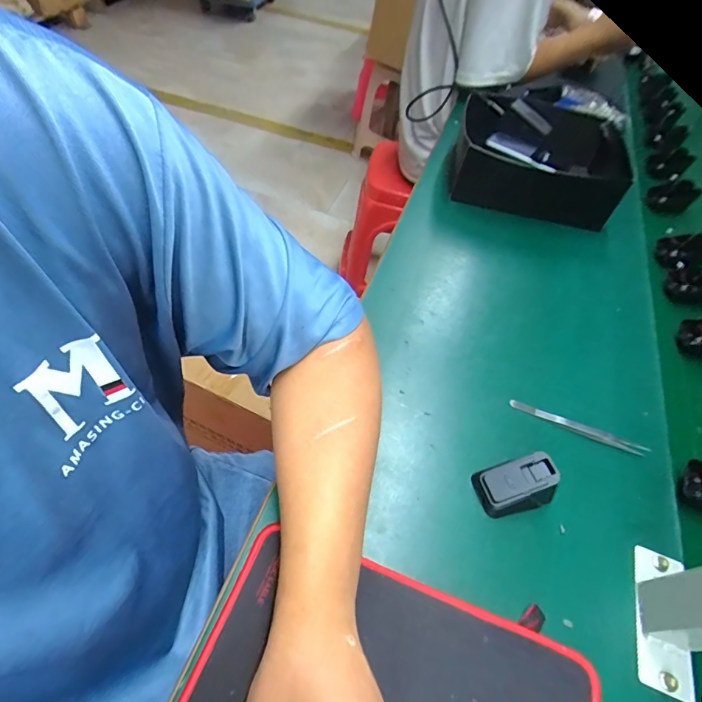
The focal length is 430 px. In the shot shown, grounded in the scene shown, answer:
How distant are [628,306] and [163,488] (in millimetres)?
544

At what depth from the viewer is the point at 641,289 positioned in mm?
542

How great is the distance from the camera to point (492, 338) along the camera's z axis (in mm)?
492

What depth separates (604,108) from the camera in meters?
0.74

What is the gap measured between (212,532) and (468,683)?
26.8cm

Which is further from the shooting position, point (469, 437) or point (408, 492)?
point (469, 437)

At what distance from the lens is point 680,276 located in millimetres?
553

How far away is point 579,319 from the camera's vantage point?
51.6 cm

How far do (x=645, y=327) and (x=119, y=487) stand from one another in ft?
1.83

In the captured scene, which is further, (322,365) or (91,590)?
(322,365)

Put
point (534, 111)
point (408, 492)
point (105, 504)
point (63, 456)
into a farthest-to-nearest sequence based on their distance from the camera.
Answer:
point (534, 111) > point (408, 492) > point (105, 504) > point (63, 456)

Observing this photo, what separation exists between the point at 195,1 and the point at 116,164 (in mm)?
2632

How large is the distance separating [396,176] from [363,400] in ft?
2.96

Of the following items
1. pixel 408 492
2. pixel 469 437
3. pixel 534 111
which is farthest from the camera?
pixel 534 111

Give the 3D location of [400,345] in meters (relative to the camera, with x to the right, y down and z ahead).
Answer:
(0.055, -0.006, 0.482)

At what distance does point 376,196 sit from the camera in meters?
1.12

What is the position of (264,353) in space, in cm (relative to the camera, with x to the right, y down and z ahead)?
(-6.8, 0.2, 33.7)

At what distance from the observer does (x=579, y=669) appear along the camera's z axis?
1.004 ft

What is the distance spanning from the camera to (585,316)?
518 mm

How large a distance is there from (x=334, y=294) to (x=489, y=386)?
20.7cm

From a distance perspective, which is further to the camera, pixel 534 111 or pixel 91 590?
pixel 534 111

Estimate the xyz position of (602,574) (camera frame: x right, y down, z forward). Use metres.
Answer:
(0.207, 0.184, 0.353)

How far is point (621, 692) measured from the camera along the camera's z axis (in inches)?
11.94
